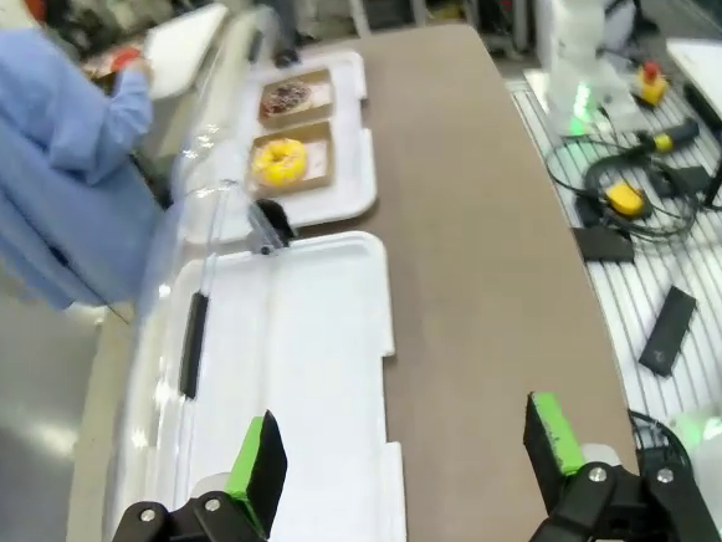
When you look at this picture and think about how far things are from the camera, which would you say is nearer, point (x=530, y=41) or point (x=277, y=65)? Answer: Point (x=277, y=65)
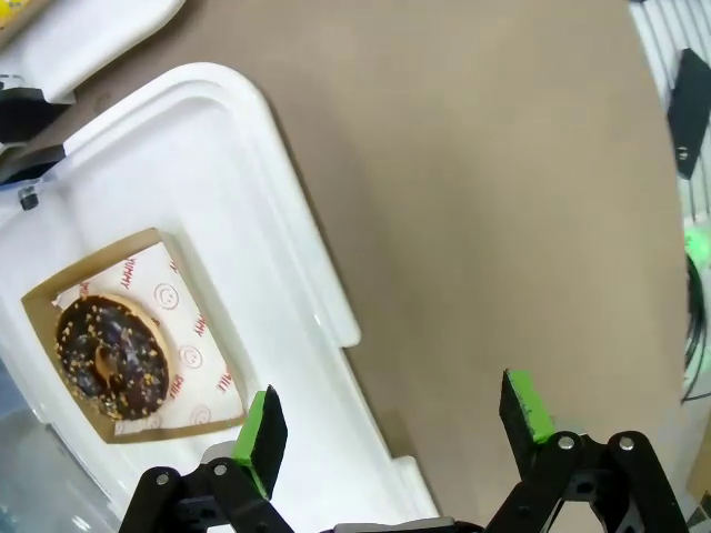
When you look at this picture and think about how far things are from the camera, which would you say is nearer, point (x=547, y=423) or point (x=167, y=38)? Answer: Point (x=547, y=423)
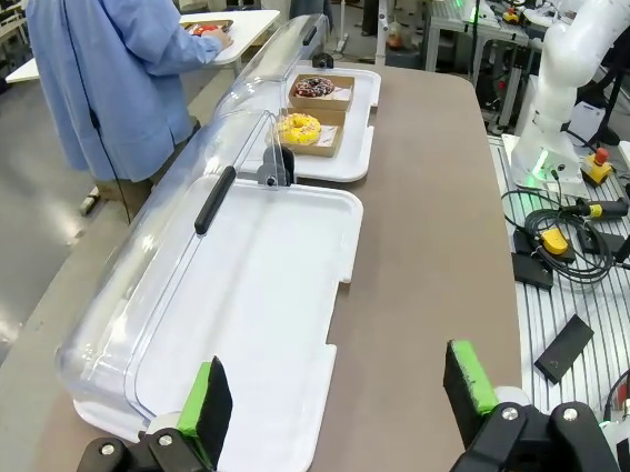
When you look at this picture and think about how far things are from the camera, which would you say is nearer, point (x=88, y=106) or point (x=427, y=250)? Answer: Point (x=427, y=250)
